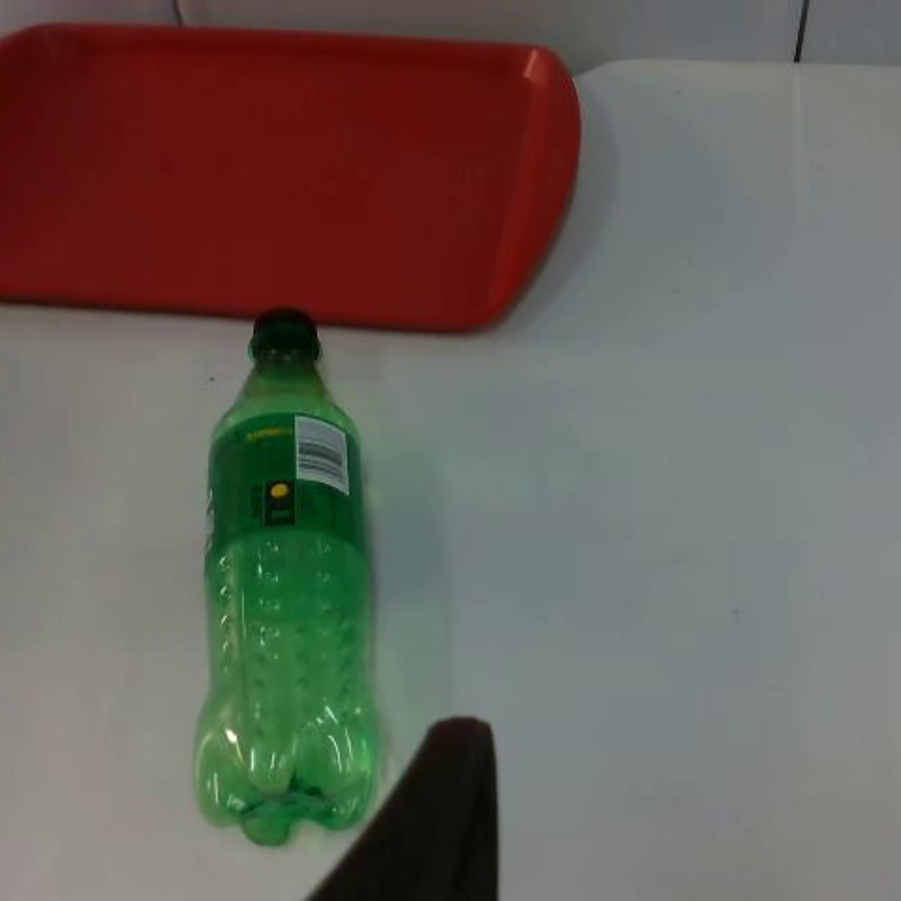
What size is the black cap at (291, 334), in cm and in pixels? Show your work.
Actual size ≈ 2.8 cm
Edges: (254, 333), (316, 335)
Apparent size = √((316 − 254)² + (335 − 333)²) = 62 px
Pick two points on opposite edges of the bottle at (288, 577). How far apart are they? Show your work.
Actual size ≈ 6.0 cm
Edges: (205, 577), (368, 577)
Apparent size = 368 − 205 = 163 px
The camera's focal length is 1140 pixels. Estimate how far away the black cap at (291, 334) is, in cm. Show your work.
Depth = focal length × actual size / apparent size = 1140 × 2.8 / 62 = 51.5 cm
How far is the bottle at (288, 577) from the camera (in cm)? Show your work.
Depth = focal length × actual size / apparent size = 1140 × 6.0 / 163 = 42.0 cm
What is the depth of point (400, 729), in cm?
43.5
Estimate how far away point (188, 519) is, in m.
0.50
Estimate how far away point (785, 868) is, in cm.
39.8
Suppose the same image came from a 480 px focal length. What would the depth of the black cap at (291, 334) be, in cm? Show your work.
Depth = focal length × actual size / apparent size = 480 × 2.8 / 62 = 21.7 cm
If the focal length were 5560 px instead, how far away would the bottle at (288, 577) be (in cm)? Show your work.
Depth = focal length × actual size / apparent size = 5560 × 6.0 / 163 = 204.7 cm
